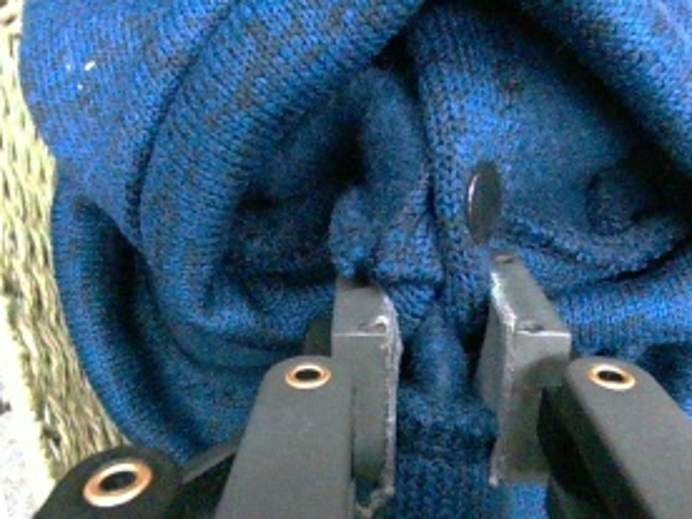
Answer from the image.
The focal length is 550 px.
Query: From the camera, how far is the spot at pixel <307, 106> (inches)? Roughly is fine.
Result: 3 inches.
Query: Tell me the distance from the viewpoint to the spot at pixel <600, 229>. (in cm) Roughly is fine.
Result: Roughly 10 centimetres from the viewpoint.
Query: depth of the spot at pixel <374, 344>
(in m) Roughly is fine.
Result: 0.08 metres from the camera.
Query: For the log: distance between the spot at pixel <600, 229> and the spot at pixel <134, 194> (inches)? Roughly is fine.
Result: My estimate is 3 inches.
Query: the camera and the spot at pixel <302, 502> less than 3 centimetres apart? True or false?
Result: false
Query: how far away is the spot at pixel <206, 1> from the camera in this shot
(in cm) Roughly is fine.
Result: It's about 7 centimetres away.
